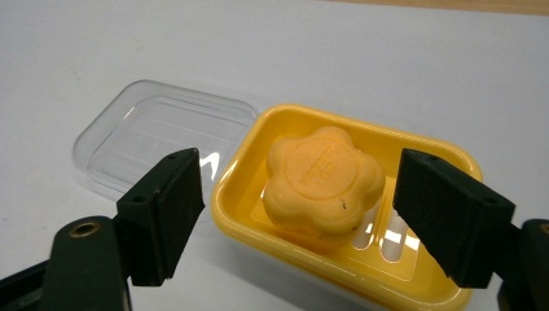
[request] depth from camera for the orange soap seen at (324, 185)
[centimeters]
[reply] 13.7 cm, roughly.
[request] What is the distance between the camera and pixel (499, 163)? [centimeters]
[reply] 18.2 cm or so.
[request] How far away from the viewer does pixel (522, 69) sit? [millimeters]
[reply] 224 mm.
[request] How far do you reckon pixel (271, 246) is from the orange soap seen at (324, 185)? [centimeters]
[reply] Somewhere around 3.9 cm.
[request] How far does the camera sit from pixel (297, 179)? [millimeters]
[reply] Around 141 mm.
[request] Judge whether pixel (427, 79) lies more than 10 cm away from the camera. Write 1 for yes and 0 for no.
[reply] 1
